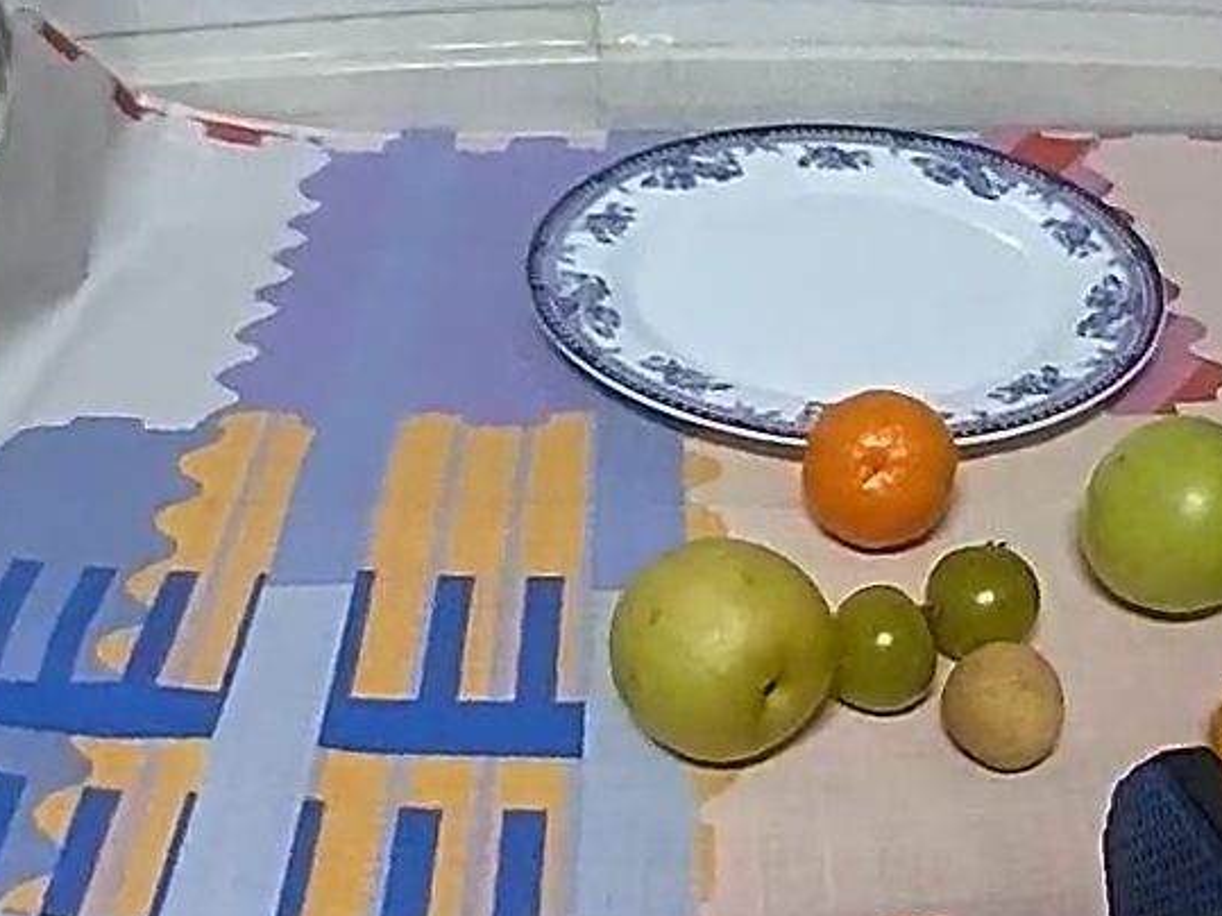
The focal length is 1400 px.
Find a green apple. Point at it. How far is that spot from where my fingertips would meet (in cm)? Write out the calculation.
Where the fingertips would meet: pixel (529, 724), depth ≈ 13.1 cm
Green apple: pixel (719, 638), depth ≈ 28.2 cm
Forward = object depth - fingertip depth = 28.2 - 13.1 = 15.1 cm
Right of the fingertips ≈ 3.9 cm
Down from the fingertips ≈ 2.2 cm
Total distance = sqrt(forward^2 + right^2 + down^2) = sqrt(15.1^2 + 3.9^2 + 2.2^2) = 15.7 cm
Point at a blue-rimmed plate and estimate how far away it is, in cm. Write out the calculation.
Location: (731, 280)
Edge pixels: (529, 286), (1159, 286)
Size in pixels = 1159 - 529 = 630 px
Physical size ≈ 21.6 cm
Depth = focal length * physical size / size in pixels = 1400 * 21.6 / 630 = 48.0 cm
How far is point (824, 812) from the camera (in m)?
0.286
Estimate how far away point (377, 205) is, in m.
0.548
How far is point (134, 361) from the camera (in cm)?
46.6
